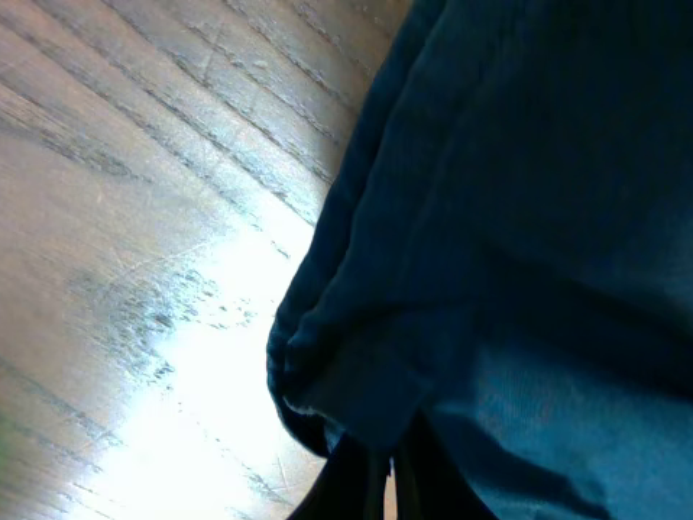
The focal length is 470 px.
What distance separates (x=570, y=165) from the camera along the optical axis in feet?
0.283

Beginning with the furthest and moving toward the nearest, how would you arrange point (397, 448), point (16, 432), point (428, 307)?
point (16, 432)
point (428, 307)
point (397, 448)

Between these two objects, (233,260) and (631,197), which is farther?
(233,260)

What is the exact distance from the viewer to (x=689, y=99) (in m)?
0.079

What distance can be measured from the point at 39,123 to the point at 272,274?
0.054m

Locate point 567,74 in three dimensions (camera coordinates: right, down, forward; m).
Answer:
(0.039, -0.033, 0.080)

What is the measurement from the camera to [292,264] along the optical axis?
0.107m

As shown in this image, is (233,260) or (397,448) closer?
(397,448)

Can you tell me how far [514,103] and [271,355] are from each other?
78 mm

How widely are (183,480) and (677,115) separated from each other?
0.154 metres

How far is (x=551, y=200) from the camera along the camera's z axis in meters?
0.090

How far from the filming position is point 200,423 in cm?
13.1

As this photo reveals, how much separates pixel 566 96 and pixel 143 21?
7.7 centimetres

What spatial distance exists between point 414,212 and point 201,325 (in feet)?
0.192

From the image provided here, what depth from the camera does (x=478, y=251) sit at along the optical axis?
0.317ft

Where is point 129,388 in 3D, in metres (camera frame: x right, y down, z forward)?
(-0.056, 0.033, 0.127)

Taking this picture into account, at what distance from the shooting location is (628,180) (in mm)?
86

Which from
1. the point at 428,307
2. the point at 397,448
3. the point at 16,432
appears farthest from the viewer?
the point at 16,432

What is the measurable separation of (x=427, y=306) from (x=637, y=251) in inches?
1.75

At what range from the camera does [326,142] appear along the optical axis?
9.4 centimetres

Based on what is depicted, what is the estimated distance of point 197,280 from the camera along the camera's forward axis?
11.0 centimetres

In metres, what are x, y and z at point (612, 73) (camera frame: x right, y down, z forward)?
(0.047, -0.033, 0.079)

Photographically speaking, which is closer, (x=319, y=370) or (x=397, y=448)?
(x=397, y=448)
